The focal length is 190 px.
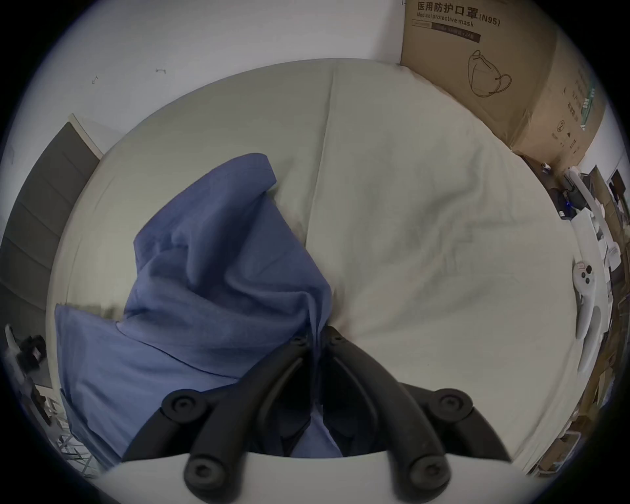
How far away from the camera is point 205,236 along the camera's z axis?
12.3 cm

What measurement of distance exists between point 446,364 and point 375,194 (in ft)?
0.449

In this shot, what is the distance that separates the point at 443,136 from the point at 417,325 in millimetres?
241

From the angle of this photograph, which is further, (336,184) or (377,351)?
(336,184)

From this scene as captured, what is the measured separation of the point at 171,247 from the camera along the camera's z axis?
0.438 ft

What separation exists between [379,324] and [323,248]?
61mm

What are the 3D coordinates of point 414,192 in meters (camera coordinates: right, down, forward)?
(0.086, -0.052, 0.141)

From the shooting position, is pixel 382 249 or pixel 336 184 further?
pixel 336 184

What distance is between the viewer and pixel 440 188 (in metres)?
0.142

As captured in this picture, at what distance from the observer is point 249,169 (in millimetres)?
137

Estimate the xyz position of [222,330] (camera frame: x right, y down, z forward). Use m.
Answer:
(-0.060, 0.051, 0.106)

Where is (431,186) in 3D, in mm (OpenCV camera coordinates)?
(108, -61, 144)

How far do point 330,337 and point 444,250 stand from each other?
0.104 meters

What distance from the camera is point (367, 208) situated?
136mm

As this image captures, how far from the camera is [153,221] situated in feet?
0.443

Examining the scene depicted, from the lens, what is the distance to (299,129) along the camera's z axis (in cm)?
18.7

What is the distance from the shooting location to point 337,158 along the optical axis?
0.527 ft

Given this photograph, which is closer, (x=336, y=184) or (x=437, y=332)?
(x=437, y=332)

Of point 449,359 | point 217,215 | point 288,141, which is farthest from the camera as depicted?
point 288,141

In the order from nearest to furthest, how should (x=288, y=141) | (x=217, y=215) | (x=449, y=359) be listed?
1. (x=449, y=359)
2. (x=217, y=215)
3. (x=288, y=141)

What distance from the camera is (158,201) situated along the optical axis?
0.163 m

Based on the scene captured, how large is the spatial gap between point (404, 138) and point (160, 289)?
28.4 centimetres

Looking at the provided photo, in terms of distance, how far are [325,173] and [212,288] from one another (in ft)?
0.431
